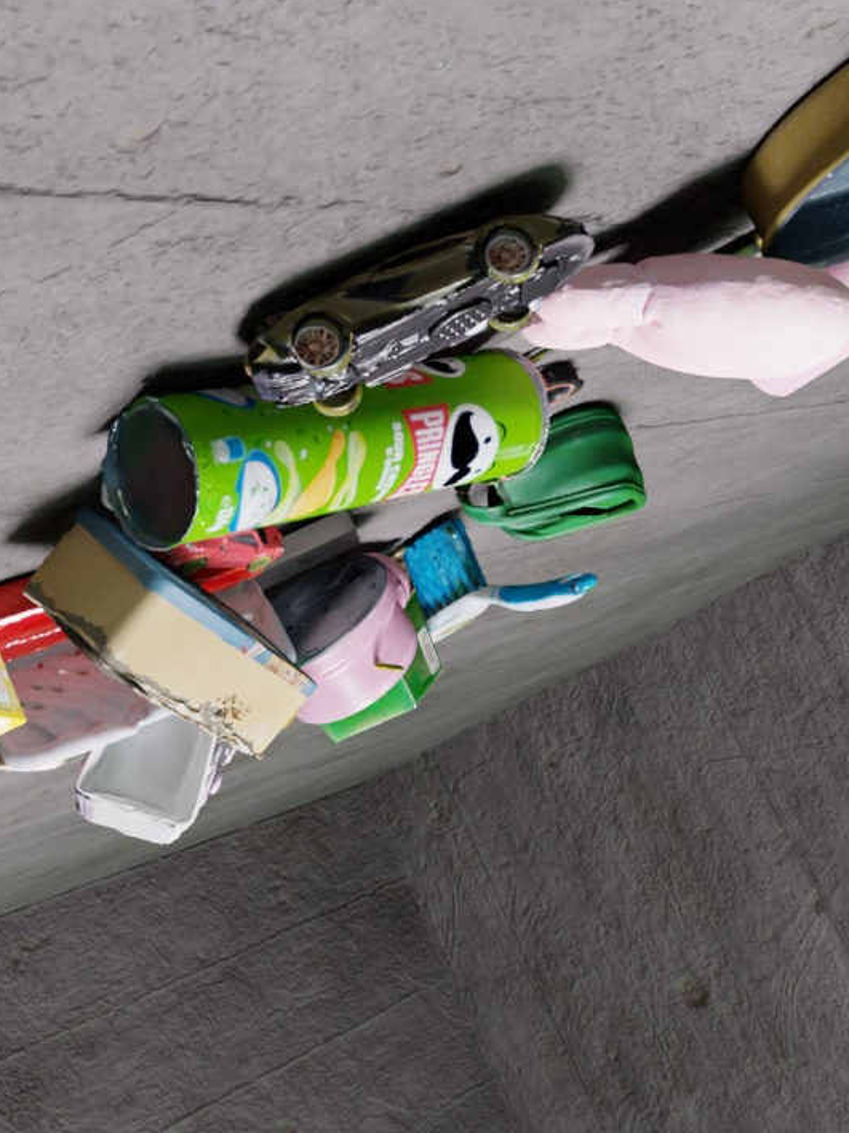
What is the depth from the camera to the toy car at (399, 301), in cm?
63.3
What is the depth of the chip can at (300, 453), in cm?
71.9
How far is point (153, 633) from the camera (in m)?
0.76
